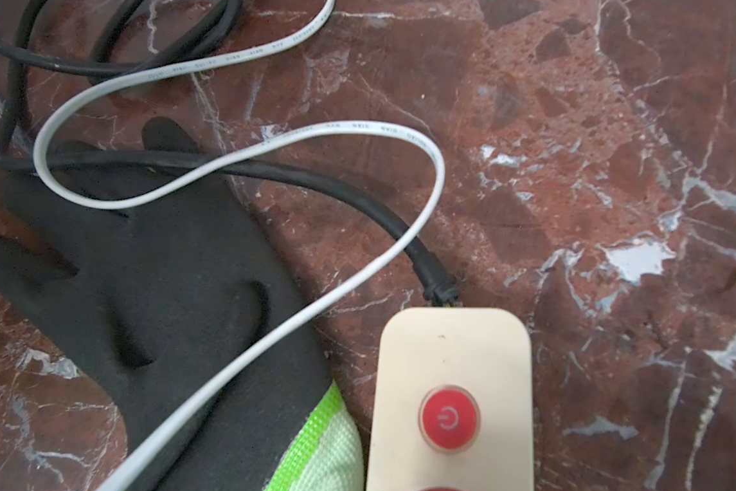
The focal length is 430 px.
direction to move the red power button to reach the black glove, left or right: left
Vertical direction in the photo, the black glove to the red power button: down.
Pushing the red power button to the black glove moves it, in depth from the camera, farther
Left/right direction to push the power strip to the black glove: left.
